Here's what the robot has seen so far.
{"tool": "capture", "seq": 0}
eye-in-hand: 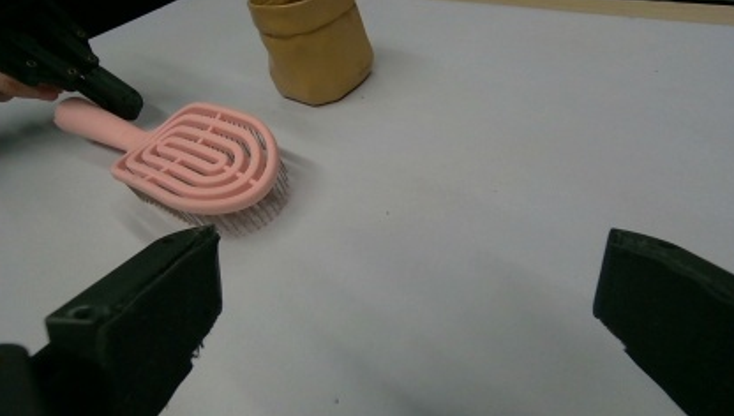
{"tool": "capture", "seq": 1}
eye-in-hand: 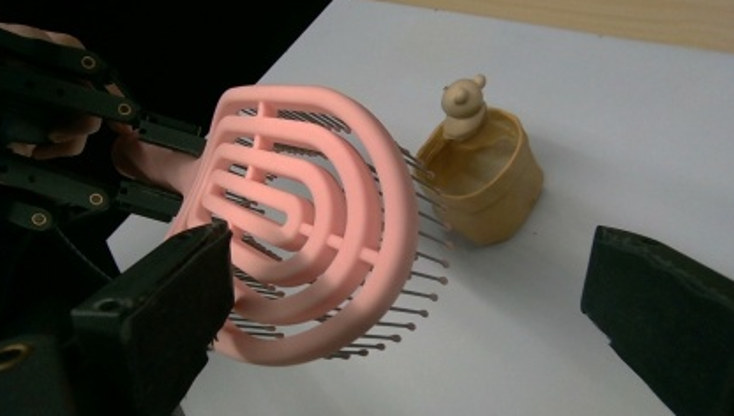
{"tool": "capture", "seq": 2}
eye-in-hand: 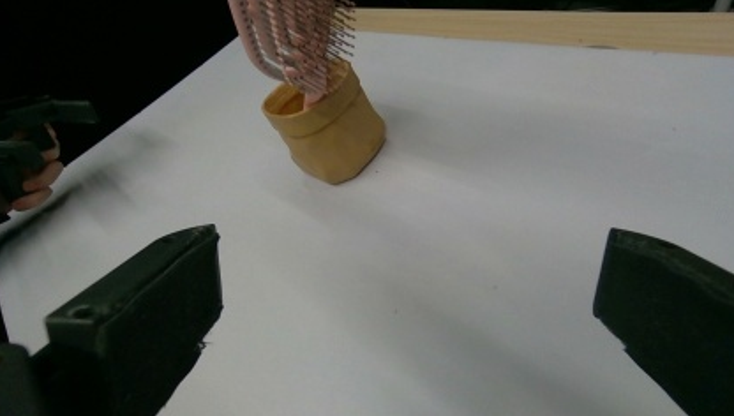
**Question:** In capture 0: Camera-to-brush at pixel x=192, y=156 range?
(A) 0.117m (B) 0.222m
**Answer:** B

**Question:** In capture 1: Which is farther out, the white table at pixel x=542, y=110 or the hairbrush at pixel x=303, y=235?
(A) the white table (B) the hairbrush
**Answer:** A

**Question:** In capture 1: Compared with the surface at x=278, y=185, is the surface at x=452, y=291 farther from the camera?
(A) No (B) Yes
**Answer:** A

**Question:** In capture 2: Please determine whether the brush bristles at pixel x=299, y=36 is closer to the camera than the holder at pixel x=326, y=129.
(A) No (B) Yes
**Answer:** B

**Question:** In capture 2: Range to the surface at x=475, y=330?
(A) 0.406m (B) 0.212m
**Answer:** B

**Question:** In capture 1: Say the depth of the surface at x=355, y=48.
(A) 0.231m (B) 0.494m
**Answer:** B

